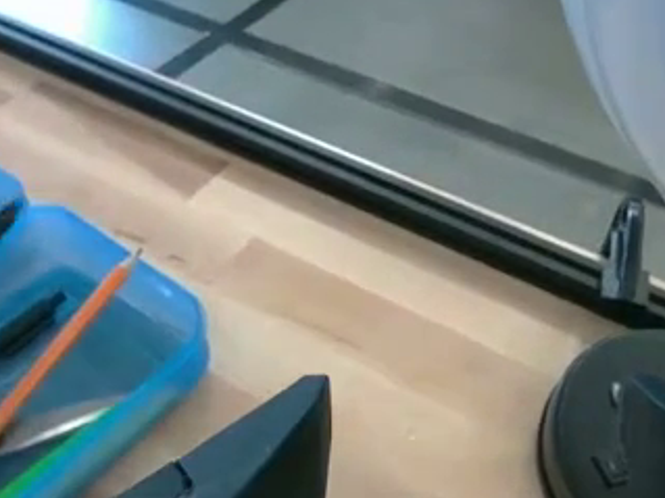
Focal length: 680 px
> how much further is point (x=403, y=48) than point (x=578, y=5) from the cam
2.12 m.
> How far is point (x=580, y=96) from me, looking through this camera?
2.07 m.
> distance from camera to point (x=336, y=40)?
2.27 m.
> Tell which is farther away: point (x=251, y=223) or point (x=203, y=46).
Point (x=203, y=46).
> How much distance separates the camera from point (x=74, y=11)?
2.40 m.
